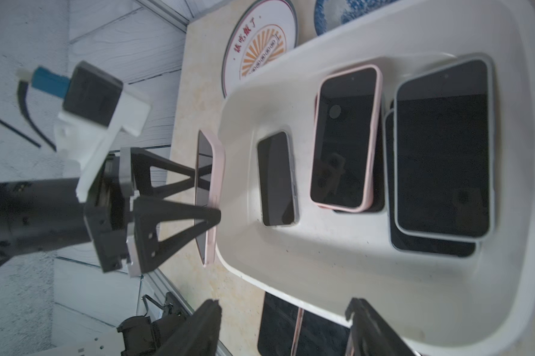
- Please report the distance between the fingertips and the pink-cased phone @ (367,188). Round it.
- Looks like 16 centimetres.
- Give the lateral move that would center the gripper on the white storage box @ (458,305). Round it.
- Something like 15 centimetres to the right.
- How much more must the gripper move forward for its fingers to be level with the white storage box? Round it.
- Approximately 5 centimetres.
